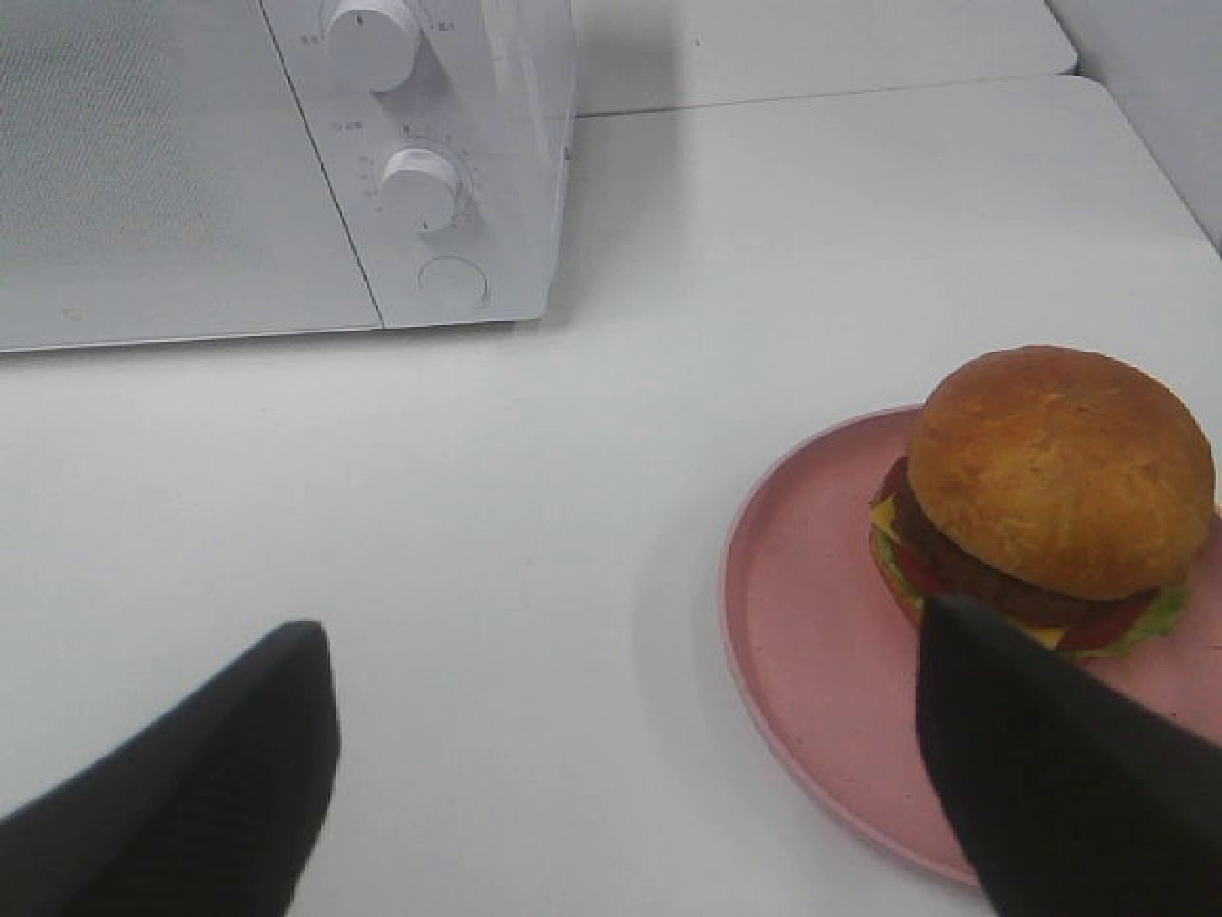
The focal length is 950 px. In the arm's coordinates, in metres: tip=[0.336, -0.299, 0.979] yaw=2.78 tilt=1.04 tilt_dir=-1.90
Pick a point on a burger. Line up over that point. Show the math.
Burger: pixel (1054, 501)
Where the gripper would land: below the picture
Offset right in the picture ≈ 0.149 m
Offset up in the picture ≈ 0.133 m
Picture right, in the arm's axes = (cos(yaw), sin(yaw)) = (cos(2.78), sin(2.78)) = (-0.935, 0.354)
Picture up, in the arm's axes = (-sin(yaw), cos(yaw)) = (-0.354, -0.935)
Move = offset right · picture right + offset up · picture up = 0.149 · (-0.935, 0.354) + 0.133 · (-0.354, -0.935) = (-0.186, -0.072) m
Target = tip + move = (0.336, -0.299) + (-0.186, -0.072) = (0.150, -0.371) m
Length of the move = √((-0.186)² + (-0.072)²) = 0.199 m
Lined up already (within 0.02 m)? 0.199 ≥ 0.02, so no
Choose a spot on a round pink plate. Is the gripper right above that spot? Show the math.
Round pink plate: pixel (812, 633)
Where the gripper would land: below the picture
Offset right in the picture ≈ 0.077 m
Offset up in the picture ≈ 0.127 m
Picture right, in the arm's axes = (cos(yaw), sin(yaw)) = (cos(2.78), sin(2.78)) = (-0.935, 0.354)
Picture up, in the arm's axes = (-sin(yaw), cos(yaw)) = (-0.354, -0.935)
Move = offset right · picture right + offset up · picture up = 0.077 · (-0.935, 0.354) + 0.127 · (-0.354, -0.935) = (-0.117, -0.091) m
Target = tip + move = (0.336, -0.299) + (-0.117, -0.091) = (0.219, -0.390) m
Length of the move = √((-0.117)² + (-0.091)²) = 0.148 m
Lined up (within 0.02 m)? 0.148 ≥ 0.02, so no
